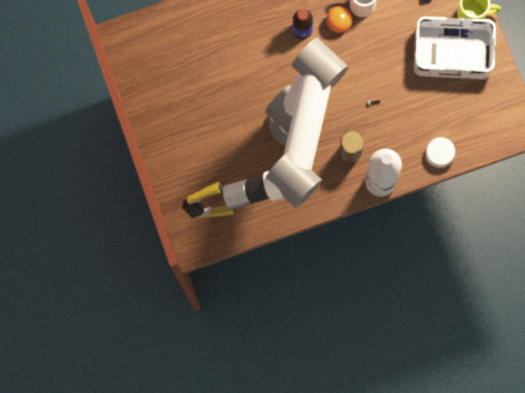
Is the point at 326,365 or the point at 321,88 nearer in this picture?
the point at 321,88

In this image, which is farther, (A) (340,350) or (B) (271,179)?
(A) (340,350)

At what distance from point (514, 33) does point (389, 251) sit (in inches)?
35.04

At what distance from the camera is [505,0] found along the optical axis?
542.1cm

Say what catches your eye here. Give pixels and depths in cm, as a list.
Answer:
- can (440,152): 443.2 cm
- block (193,208): 422.3 cm

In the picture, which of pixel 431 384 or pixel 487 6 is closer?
pixel 487 6

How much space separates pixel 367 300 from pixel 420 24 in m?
1.12

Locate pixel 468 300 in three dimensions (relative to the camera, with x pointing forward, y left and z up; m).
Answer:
(5.229, -0.695, -0.353)

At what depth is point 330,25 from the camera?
4494 millimetres

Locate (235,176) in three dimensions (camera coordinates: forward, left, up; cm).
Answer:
(446.7, 7.9, 5.8)

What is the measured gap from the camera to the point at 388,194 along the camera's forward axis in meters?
4.45

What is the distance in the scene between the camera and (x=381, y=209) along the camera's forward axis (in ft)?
17.37

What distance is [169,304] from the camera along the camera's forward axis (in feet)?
17.21

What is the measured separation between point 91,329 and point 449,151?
4.885ft

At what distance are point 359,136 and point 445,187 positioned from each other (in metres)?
1.02

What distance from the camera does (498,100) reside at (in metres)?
4.49

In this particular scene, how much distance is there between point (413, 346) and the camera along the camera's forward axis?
5204mm

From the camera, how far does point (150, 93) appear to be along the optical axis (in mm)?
4518
